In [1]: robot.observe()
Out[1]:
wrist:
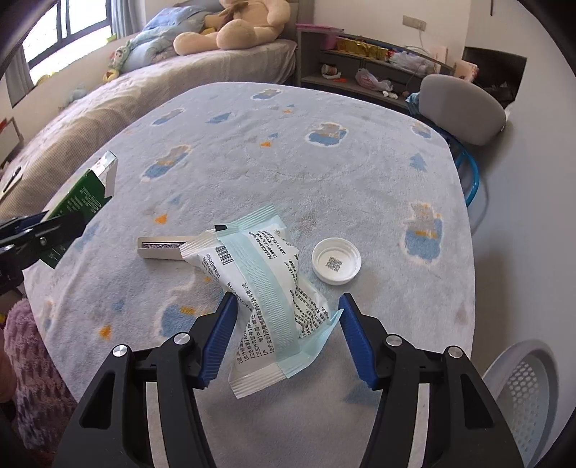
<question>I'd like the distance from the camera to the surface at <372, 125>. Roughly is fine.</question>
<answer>13 inches</answer>
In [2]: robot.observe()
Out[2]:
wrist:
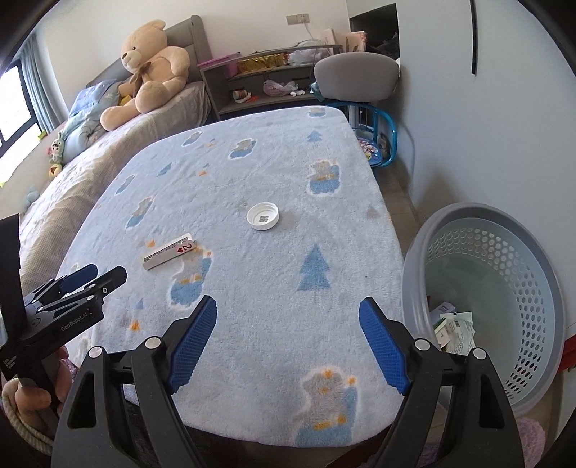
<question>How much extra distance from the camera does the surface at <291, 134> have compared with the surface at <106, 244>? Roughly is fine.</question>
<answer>4 inches</answer>
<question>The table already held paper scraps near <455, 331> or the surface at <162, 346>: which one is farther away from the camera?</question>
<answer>the table already held paper scraps near <455, 331></answer>
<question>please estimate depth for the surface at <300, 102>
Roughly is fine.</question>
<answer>42 inches</answer>
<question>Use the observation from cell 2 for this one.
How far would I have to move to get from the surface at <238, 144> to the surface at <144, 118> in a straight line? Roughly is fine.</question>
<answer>32 inches</answer>
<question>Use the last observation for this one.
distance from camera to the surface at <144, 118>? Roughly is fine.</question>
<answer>32 inches</answer>
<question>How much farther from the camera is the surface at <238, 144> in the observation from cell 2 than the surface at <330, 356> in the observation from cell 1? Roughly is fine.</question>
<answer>12 inches</answer>
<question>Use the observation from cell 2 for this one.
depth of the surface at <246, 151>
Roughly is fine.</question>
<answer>16 inches</answer>
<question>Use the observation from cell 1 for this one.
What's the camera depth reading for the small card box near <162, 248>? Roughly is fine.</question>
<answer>7 inches</answer>
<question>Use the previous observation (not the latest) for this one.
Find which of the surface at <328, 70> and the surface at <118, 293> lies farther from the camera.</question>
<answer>the surface at <328, 70></answer>
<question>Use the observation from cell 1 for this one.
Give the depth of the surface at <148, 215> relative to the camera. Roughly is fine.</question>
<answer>8 inches</answer>
